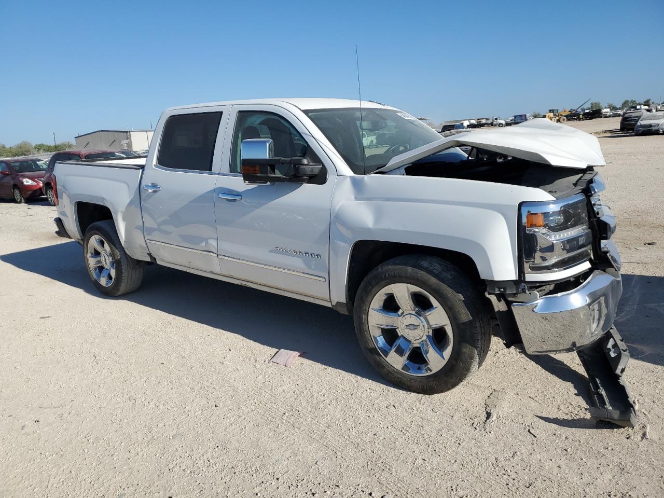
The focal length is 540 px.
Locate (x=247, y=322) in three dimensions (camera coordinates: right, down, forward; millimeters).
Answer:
(-791, 689, 5035)

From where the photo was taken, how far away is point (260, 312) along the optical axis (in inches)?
208

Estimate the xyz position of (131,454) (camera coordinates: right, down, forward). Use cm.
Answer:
(-115, 118, 309)

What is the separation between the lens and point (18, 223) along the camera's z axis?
12.4 metres

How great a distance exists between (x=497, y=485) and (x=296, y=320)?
2658 millimetres

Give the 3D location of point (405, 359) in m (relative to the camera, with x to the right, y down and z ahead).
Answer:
(0.49, 0.74, 3.58)

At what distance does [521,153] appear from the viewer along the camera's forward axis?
127 inches

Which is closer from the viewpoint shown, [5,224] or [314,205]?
[314,205]

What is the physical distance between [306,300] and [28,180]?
1601 centimetres

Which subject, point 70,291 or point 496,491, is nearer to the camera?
point 496,491

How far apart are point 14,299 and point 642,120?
32.3 metres

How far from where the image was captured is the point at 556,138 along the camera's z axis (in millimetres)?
3676

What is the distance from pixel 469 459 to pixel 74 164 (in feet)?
17.9

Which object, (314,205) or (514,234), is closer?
(514,234)

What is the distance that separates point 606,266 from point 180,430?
9.62 feet

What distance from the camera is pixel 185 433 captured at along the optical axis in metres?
3.27

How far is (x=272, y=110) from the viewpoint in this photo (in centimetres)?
432

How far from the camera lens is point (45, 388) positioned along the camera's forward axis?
395cm

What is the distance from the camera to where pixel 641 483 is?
8.63ft

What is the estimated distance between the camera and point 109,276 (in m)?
5.95

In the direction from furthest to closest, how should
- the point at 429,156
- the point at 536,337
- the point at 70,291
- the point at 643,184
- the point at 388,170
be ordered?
the point at 643,184 → the point at 70,291 → the point at 429,156 → the point at 388,170 → the point at 536,337

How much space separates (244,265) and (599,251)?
2662 mm

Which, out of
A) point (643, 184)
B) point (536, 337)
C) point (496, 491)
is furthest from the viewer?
point (643, 184)
